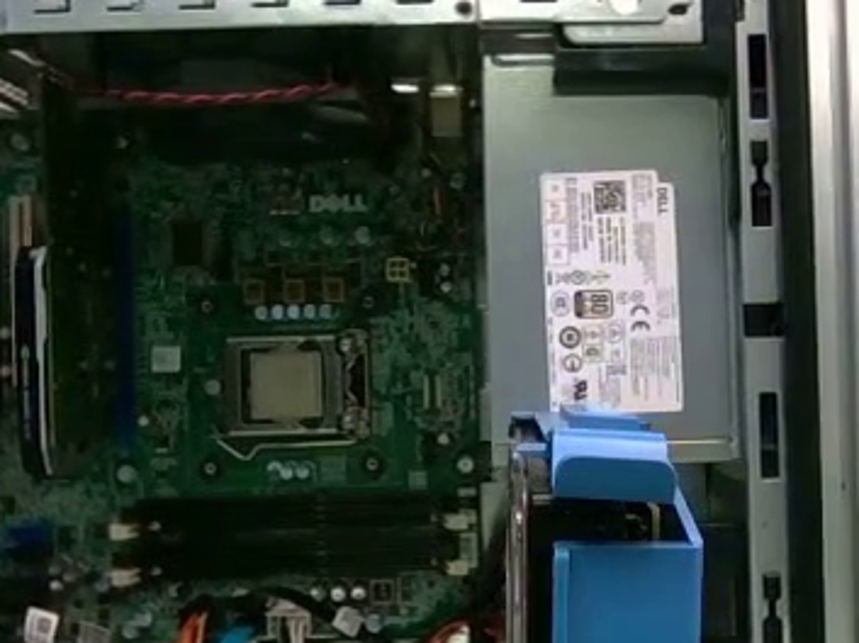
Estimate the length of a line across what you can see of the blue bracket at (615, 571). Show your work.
Physical size ≈ 1.9 cm
Endpoints: (553, 574), (701, 569)
Size in pixels = √((701 − 553)² + (574 − 569)²) = 148 px
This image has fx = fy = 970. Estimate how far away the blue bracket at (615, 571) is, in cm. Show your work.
Depth = focal length × physical size / size in pixels = 970 × 1.9 / 148 = 12.5 cm
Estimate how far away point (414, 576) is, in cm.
44.3
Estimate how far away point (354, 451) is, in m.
0.44
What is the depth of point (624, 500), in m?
0.13
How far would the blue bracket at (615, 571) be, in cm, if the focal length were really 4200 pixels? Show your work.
Depth = focal length × physical size / size in pixels = 4200 × 1.9 / 148 = 53.9 cm
